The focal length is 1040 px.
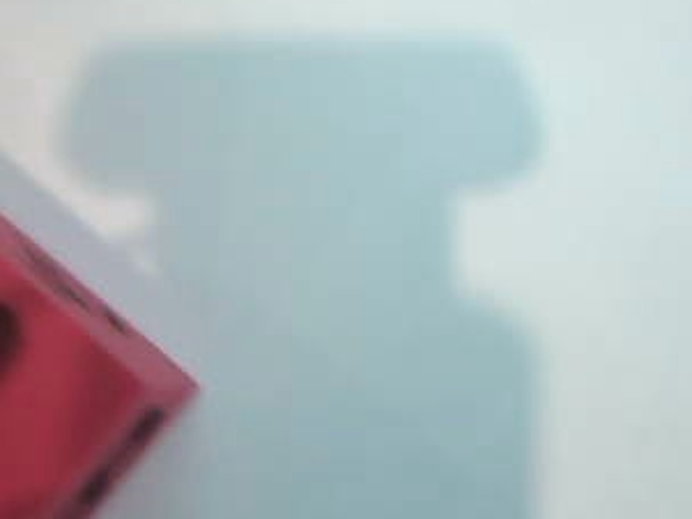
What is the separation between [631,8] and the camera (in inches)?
7.76

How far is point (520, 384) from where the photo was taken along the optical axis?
0.192 metres

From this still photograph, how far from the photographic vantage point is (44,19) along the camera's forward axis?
197 millimetres

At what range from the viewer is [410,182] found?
0.195m

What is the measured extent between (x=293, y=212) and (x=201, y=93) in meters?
0.029

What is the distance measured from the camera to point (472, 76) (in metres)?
0.196

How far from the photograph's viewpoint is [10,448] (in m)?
0.141

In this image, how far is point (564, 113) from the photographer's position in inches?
7.70

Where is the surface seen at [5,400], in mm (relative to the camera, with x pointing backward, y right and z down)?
(-141, -46, 19)

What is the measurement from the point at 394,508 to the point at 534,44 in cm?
8.9

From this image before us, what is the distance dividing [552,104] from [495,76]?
12 mm

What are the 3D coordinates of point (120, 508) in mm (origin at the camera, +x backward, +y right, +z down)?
(-190, -41, 45)

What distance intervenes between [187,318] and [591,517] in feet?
0.266

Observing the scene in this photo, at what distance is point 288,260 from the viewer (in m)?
0.194

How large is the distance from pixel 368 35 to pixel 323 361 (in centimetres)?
6.2

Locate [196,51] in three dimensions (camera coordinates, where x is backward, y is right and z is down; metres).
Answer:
(-0.196, -0.028, -0.040)

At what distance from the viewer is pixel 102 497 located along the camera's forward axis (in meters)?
0.182

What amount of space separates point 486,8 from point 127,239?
8.0 centimetres
